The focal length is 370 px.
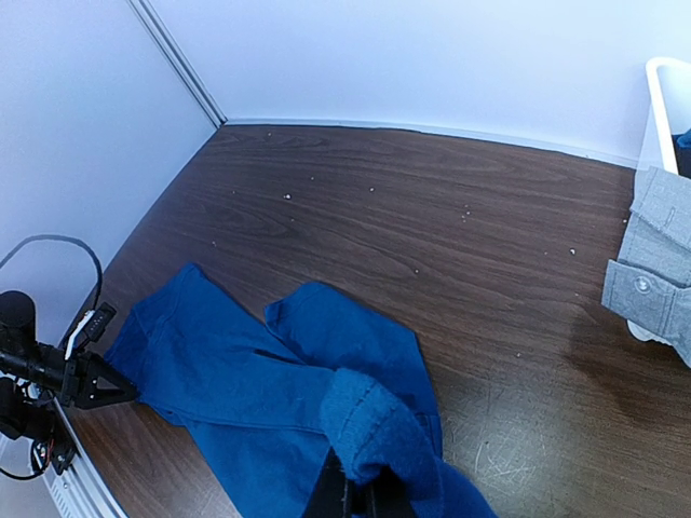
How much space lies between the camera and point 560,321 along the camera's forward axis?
32.2 centimetres

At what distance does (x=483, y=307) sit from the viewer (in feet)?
1.185

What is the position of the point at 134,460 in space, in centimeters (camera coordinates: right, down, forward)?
(-29.2, 27.5, 38.2)

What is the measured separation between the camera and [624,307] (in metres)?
0.186

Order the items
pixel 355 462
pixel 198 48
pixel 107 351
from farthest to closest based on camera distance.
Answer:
1. pixel 198 48
2. pixel 107 351
3. pixel 355 462

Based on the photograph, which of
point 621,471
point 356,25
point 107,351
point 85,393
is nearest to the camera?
point 621,471

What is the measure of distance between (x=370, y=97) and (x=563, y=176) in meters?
0.334

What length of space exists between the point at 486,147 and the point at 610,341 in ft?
1.039

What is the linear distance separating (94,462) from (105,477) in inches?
1.51

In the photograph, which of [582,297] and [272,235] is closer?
[582,297]

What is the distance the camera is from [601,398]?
265 millimetres

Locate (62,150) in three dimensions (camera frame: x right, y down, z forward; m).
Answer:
(-0.579, -0.213, 0.554)

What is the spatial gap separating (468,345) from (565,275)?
0.433 ft

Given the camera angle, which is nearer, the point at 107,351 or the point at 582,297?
the point at 582,297

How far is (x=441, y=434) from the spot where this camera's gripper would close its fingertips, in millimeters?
250

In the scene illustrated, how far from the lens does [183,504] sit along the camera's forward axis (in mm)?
331

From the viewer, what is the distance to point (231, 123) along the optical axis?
2.655 feet

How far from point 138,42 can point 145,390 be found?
0.712 meters

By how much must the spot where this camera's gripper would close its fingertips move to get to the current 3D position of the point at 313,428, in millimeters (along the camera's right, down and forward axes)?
(-36, 106, 224)

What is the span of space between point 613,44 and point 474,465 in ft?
1.552

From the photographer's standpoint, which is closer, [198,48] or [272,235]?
[272,235]

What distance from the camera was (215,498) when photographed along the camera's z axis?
0.328m

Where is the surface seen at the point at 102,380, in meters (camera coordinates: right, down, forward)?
(-0.360, 0.179, 0.425)

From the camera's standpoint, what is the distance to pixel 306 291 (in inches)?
17.45

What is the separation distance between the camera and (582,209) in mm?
379

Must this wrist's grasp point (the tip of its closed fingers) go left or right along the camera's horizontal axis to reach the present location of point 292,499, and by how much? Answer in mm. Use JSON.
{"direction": "left", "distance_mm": 55}

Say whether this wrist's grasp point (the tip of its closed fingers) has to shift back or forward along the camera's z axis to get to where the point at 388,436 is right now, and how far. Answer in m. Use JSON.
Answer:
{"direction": "back", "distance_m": 0.018}
